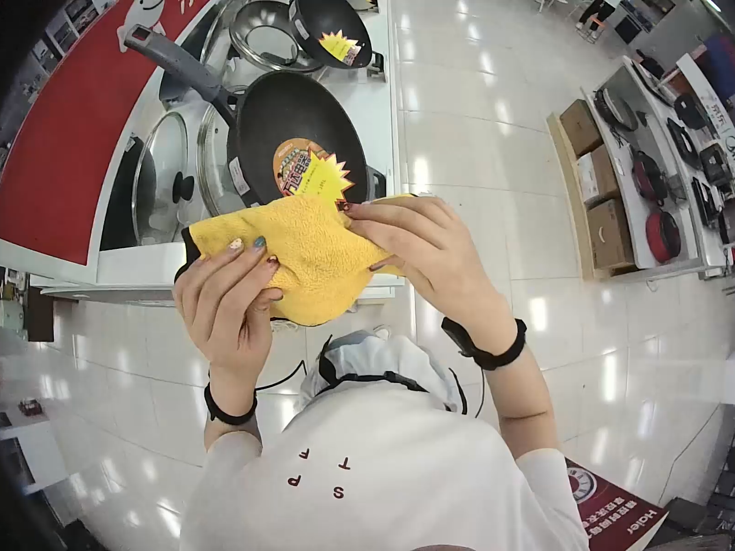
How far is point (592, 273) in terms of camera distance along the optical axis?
1.556 metres

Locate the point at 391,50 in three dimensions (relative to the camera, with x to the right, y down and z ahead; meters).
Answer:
(0.059, -0.797, 0.761)

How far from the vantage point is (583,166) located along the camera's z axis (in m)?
1.529

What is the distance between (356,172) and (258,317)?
1.488 feet

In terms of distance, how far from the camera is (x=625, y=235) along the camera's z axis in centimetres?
119.7

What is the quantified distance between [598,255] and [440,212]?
1.937 metres

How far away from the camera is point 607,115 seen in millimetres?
1225

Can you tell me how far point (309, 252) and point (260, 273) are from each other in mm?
41

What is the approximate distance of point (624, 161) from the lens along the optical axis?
3.815 ft

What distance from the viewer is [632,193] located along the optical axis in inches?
44.53

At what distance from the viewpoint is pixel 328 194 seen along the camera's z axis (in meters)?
0.553

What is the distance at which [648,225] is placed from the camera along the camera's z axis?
107.4cm

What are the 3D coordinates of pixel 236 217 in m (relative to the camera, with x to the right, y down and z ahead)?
(-0.107, -0.046, 0.209)

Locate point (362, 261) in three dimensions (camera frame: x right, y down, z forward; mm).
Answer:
(-4, -10, 206)

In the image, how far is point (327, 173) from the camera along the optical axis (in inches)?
22.09

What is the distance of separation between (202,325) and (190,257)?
62 mm
